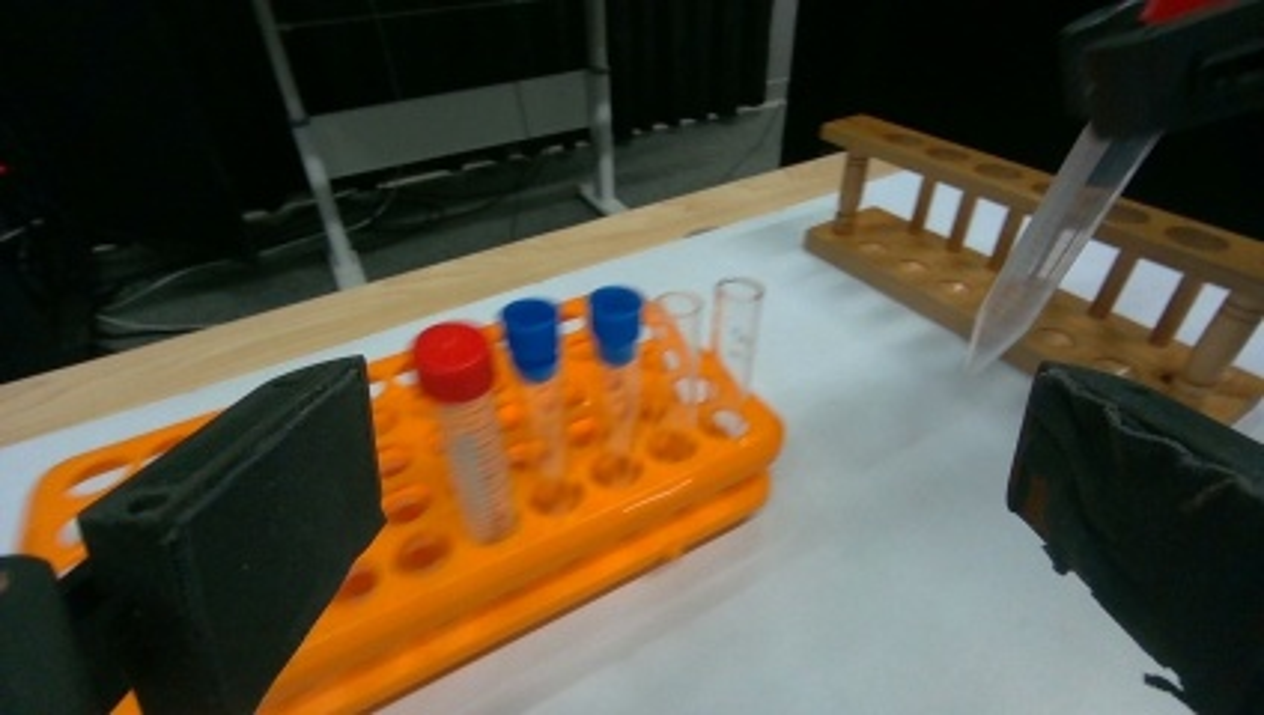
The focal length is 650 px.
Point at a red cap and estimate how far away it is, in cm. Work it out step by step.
Position in the image: (448, 347)
Edges: (415, 361), (490, 361)
Apparent span = 490 - 415 = 75 px
Real span ≈ 1.8 cm
Distance from the camera = focal length · real span / apparent span = 650 · 1.8 / 75 = 15.6 cm
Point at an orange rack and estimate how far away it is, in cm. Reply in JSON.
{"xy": [439, 597], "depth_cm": 18.8}
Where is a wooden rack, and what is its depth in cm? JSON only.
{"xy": [913, 263], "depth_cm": 39.7}
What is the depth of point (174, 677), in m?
0.058
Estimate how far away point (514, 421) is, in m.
0.244
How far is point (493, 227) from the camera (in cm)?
184.8
